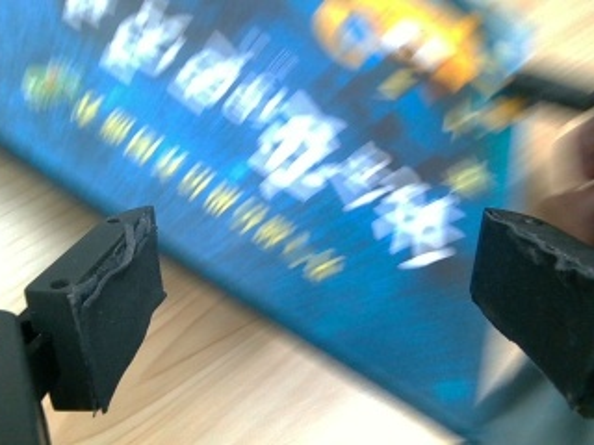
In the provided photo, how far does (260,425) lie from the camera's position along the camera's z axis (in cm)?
17.9

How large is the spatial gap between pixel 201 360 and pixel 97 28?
0.149m

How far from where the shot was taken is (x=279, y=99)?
0.175m

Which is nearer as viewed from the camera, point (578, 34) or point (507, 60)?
point (507, 60)

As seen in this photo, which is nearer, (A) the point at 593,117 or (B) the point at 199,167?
(B) the point at 199,167

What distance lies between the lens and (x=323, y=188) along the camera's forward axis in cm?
16.8

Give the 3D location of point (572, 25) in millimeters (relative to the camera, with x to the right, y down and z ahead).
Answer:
(235, -169, 353)

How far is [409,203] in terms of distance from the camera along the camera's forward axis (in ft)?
0.579

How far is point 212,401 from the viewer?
0.570ft

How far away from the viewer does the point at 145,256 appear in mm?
91

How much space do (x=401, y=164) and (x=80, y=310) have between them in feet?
0.490

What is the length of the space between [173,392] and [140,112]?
11.8cm

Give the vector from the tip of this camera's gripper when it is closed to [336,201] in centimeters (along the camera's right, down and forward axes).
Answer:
(1.2, -1.1, 5.6)

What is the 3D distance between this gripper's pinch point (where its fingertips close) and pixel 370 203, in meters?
0.066

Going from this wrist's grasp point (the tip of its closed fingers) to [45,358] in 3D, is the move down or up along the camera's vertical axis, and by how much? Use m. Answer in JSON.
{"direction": "down", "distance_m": 0.020}

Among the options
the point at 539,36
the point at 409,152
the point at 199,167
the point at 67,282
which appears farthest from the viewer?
the point at 539,36

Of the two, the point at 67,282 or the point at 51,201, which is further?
the point at 51,201

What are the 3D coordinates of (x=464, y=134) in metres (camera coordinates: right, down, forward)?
(0.081, -0.043, 0.199)

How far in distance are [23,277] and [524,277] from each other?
0.572 feet

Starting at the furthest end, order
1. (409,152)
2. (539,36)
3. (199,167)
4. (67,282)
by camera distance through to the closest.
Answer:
1. (539,36)
2. (409,152)
3. (199,167)
4. (67,282)

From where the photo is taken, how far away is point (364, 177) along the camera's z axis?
175 millimetres

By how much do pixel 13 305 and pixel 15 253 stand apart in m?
0.021

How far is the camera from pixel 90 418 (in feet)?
0.508

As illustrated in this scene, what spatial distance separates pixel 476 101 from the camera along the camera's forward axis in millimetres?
209

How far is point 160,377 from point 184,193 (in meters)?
0.080

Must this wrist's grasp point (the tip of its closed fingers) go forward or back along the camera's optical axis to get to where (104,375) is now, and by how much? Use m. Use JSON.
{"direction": "back", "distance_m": 0.040}

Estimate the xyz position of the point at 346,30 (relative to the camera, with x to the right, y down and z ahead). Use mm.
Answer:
(24, -94, 199)
